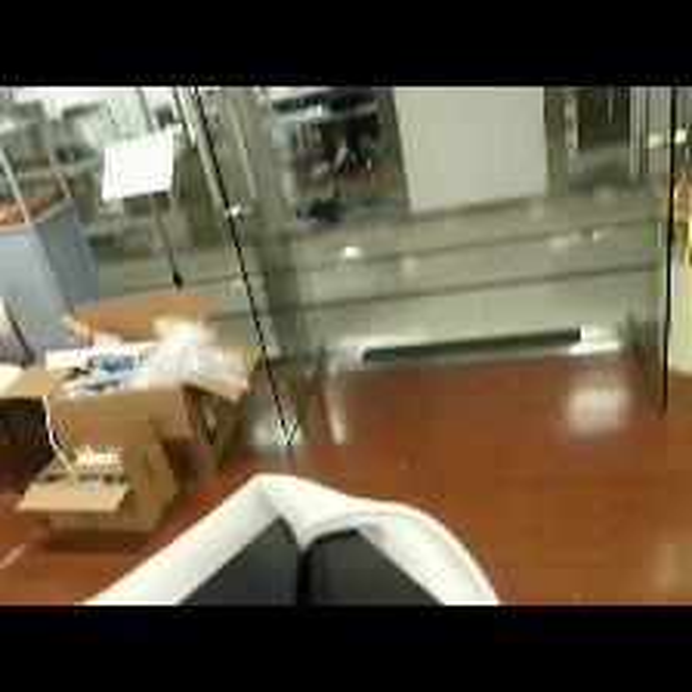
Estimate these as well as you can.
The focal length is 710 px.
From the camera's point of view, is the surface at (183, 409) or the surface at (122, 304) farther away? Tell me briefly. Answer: The surface at (122, 304) sits farther back.
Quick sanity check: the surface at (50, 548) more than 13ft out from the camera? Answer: nope
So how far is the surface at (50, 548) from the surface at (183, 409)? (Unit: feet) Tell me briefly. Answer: Straight line: 2.2ft.
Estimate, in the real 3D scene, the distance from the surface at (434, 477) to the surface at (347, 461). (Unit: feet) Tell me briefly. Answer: It comes to 1.1ft.
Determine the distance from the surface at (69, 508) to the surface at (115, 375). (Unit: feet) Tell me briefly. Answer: Roughly 1.7ft.
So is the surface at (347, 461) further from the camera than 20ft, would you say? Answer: nope
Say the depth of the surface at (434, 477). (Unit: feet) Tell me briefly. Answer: It's 7.9ft away.
